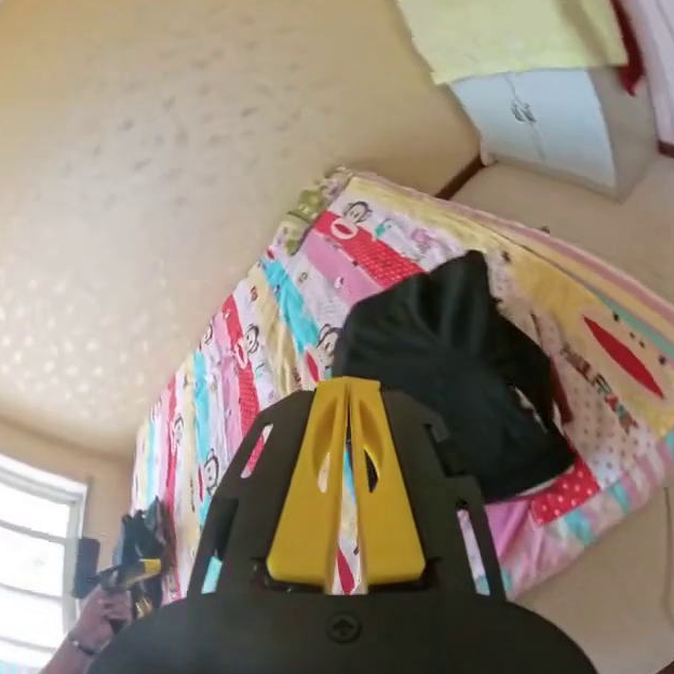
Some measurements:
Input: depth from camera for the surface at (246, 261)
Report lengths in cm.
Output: Its depth is about 130.6 cm.
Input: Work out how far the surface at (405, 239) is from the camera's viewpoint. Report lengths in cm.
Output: It's roughly 70.1 cm from the lens.
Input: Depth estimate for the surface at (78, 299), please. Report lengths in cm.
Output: It's about 108.8 cm away.
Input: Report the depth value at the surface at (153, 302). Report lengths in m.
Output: It's about 1.244 m away.
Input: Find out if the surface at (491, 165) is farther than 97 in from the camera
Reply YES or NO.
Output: NO.
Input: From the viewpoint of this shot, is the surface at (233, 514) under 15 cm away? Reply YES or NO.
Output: YES.
